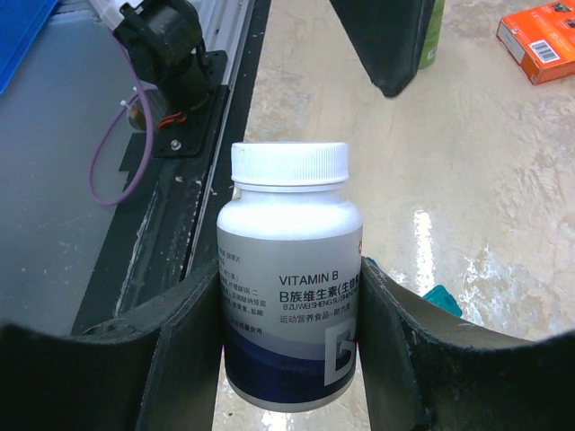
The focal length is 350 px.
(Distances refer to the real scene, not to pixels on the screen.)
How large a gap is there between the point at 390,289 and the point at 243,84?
18.47 inches

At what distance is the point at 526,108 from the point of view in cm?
39.2

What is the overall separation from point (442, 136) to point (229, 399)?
13.78 inches

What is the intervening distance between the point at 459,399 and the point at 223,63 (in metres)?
0.55

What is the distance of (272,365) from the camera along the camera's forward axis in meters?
0.11

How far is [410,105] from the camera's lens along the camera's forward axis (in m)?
0.43

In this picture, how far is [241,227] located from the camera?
10.4cm

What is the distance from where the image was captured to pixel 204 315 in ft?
0.33

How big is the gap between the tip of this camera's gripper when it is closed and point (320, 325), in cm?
4.5

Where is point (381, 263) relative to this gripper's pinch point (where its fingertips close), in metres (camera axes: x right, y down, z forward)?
(0.086, 0.024, 0.194)

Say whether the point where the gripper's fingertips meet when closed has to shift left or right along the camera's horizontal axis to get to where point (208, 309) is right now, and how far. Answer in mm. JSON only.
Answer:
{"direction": "left", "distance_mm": 25}

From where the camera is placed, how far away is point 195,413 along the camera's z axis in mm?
93

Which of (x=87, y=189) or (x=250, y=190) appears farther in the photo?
(x=87, y=189)

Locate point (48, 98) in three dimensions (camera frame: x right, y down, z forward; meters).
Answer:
(-0.407, -0.203, 0.578)

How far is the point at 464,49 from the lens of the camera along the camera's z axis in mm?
451

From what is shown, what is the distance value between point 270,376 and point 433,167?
0.33m

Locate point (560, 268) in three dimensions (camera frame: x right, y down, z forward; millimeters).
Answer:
(235, 42, 309)

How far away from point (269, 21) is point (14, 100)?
0.45 metres

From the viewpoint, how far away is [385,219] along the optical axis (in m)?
0.36

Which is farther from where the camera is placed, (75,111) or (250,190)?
(75,111)

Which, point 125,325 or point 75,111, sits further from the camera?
point 75,111

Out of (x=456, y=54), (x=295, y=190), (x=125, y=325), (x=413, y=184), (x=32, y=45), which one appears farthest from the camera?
(x=32, y=45)

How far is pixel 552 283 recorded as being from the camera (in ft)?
1.00

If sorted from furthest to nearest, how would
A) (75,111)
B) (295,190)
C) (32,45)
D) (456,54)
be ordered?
(32,45) > (75,111) > (456,54) > (295,190)

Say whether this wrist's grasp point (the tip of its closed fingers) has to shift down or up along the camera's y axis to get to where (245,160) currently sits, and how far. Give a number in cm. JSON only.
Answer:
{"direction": "up", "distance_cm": 3.6}

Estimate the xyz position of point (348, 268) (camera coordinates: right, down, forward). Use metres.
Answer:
(0.017, 0.015, 0.110)

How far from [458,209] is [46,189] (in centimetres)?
52.3
